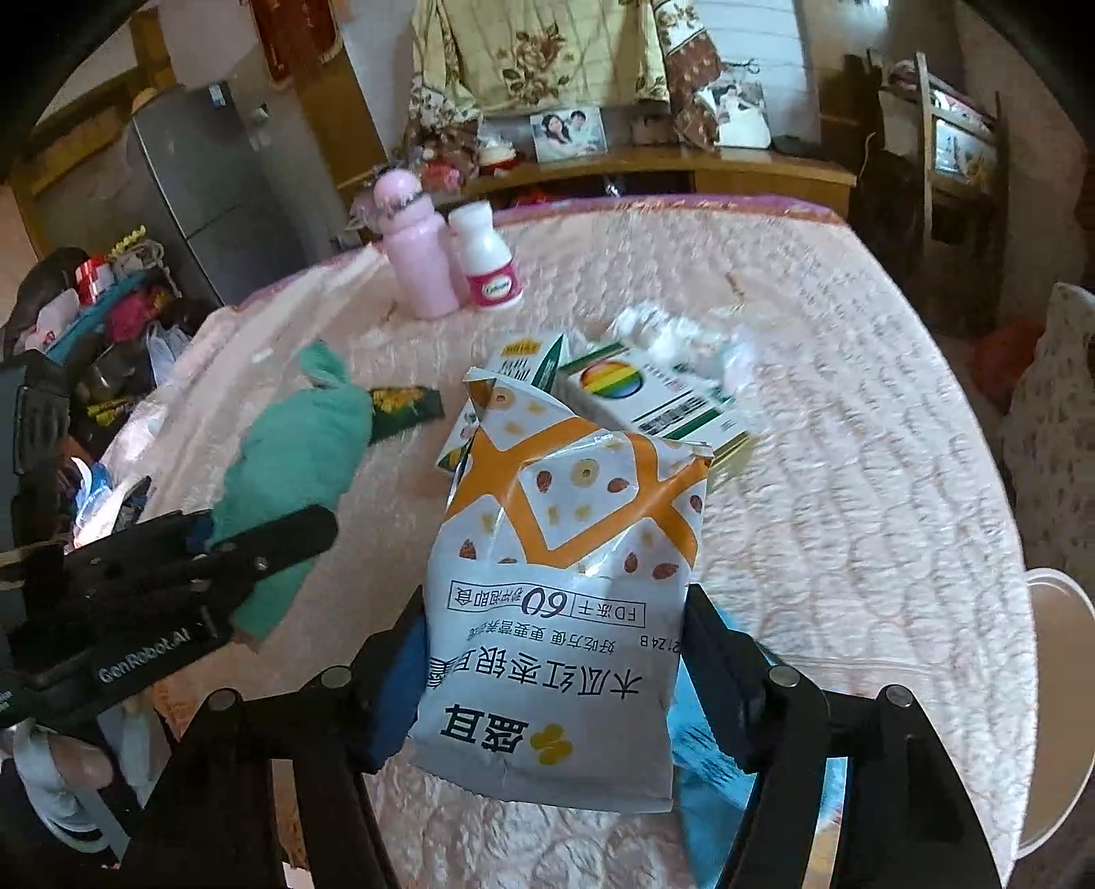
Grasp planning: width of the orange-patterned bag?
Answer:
About 6.5 cm across.
